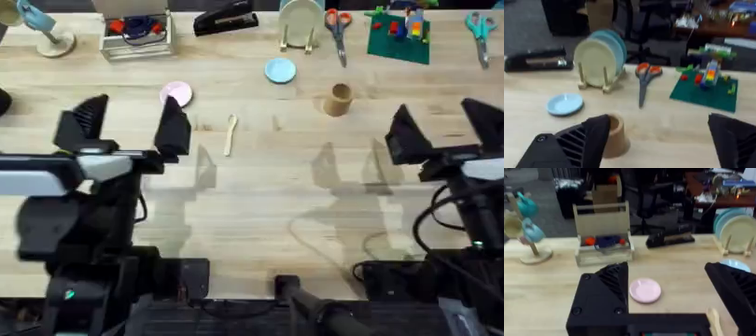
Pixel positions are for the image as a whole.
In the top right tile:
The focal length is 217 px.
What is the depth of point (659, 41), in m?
3.191
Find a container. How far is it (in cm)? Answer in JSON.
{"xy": [614, 135], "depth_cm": 36.1}
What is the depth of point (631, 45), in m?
2.723
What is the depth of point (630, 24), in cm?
199.7
